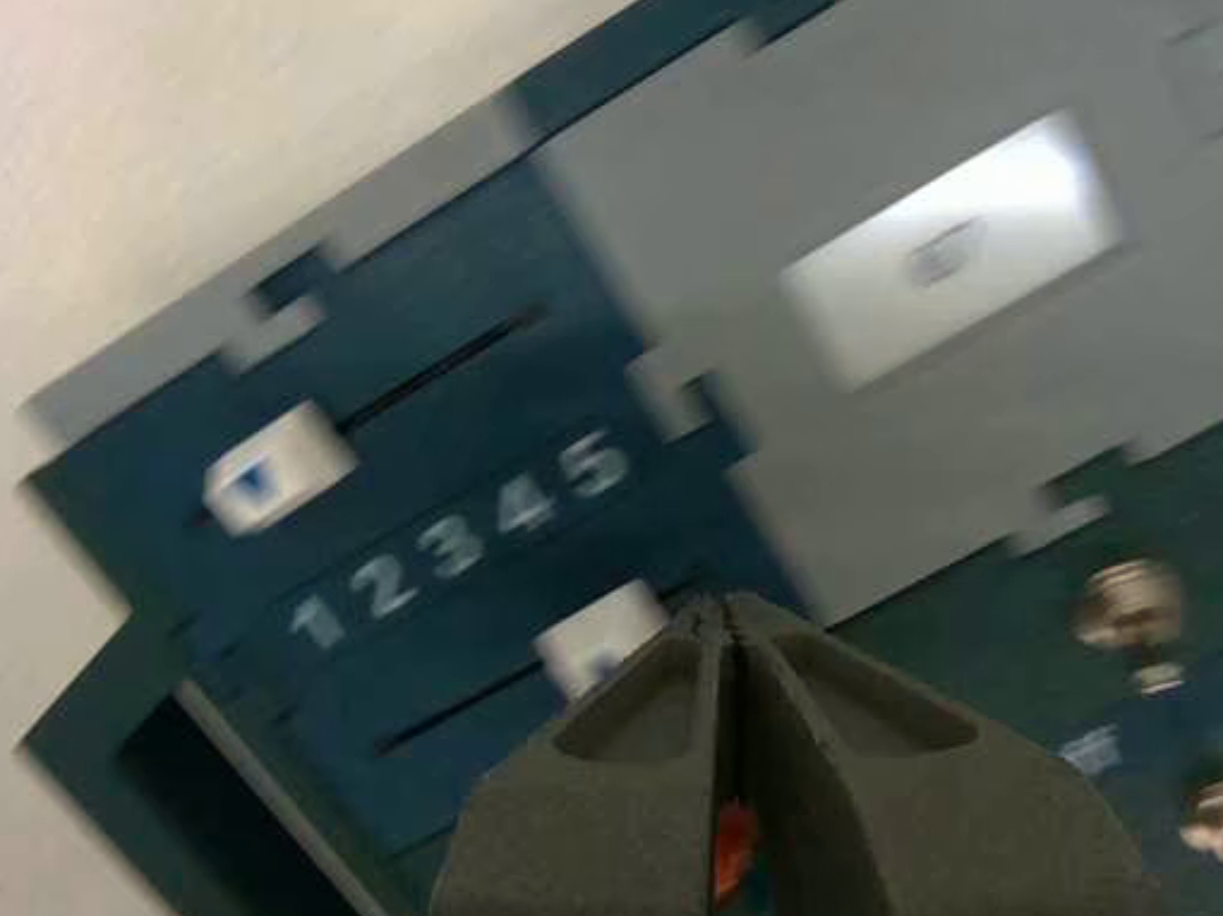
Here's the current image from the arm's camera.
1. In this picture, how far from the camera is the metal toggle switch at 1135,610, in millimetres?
about 189 mm
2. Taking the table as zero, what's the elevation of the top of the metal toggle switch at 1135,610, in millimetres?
about 90 mm
